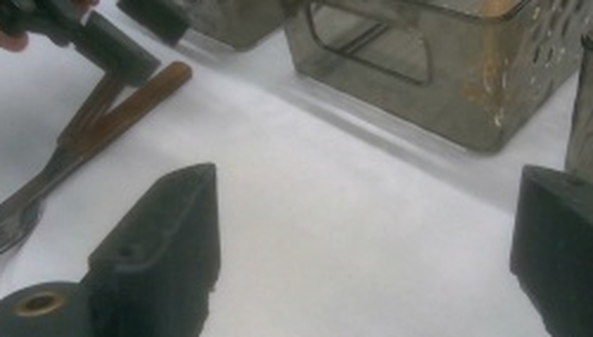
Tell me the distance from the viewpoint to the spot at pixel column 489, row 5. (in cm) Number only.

31.7

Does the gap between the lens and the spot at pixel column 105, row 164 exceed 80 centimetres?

No.

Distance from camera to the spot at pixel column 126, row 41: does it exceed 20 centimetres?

Yes.

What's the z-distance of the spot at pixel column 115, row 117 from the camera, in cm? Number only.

33.4

